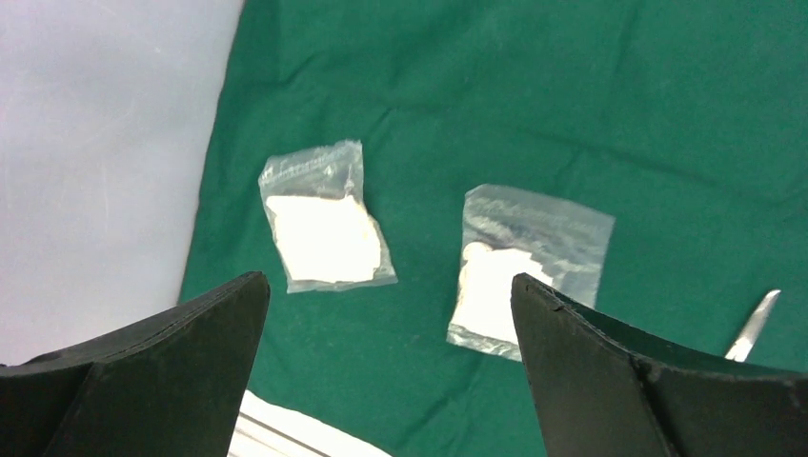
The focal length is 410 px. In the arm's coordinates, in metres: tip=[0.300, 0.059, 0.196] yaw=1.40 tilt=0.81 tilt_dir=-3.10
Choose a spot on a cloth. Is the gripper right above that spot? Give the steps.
Cloth: at (621, 107)
Where the gripper would land: (447, 232)
Error right in the image ≈ 0.119 m
Error up in the image ≈ 0.091 m
Image right, in the arm's axes = (cos(yaw), sin(yaw)) = (cos(1.40), sin(1.40)) = (0.170, 0.985)
Image up, in the arm's axes = (-sin(yaw), cos(yaw)) = (-0.985, 0.170)
Move = error right * image right + error up * image up = 0.119 * (0.170, 0.985) + 0.091 * (-0.985, 0.170) = (-0.069, 0.133) m
Target = tip + move = (0.300, 0.059) + (-0.069, 0.133) = (0.231, 0.192) m
Length of the move = sqrt((-0.069)^2 + 0.133^2) = 0.150 m
Lined up (within 0.02 m)? 0.150 >= 0.02, so no
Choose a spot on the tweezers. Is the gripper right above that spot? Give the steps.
Tweezers: at (747, 337)
Where the gripper would land: (447, 232)
Error right in the image ≈ 0.209 m
Error up in the image ≈ -0.066 m
Image right, in the arm's axes = (cos(yaw), sin(yaw)) = (cos(1.40), sin(1.40)) = (0.170, 0.985)
Image up, in the arm's axes = (-sin(yaw), cos(yaw)) = (-0.985, 0.170)
Move = error right * image right + error up * image up = 0.209 * (0.170, 0.985) + (-0.066) * (-0.985, 0.170) = (0.101, 0.195) m
Target = tip + move = (0.300, 0.059) + (0.101, 0.195) = (0.401, 0.254) m
Length of the move = sqrt(0.101^2 + 0.195^2) = 0.220 m
Lined up (within 0.02 m)? 0.220 >= 0.02, so no
